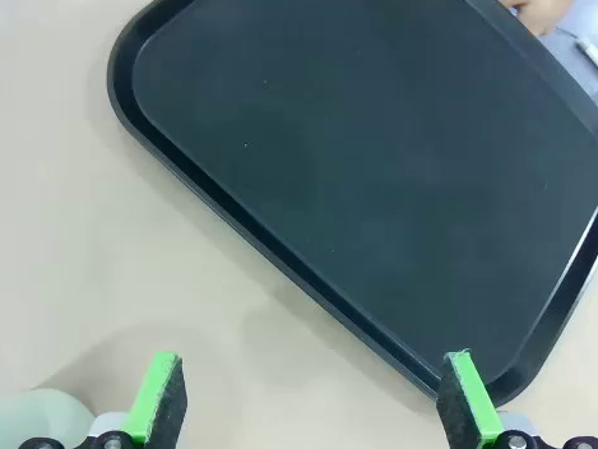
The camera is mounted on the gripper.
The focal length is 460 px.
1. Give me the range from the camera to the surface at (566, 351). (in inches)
11.4 in
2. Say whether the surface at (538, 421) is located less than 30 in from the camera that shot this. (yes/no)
yes
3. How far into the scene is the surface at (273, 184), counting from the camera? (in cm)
26.6 cm
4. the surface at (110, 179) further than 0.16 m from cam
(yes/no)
yes
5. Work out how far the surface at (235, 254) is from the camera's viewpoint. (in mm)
261 mm
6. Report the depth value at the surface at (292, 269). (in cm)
24.9 cm
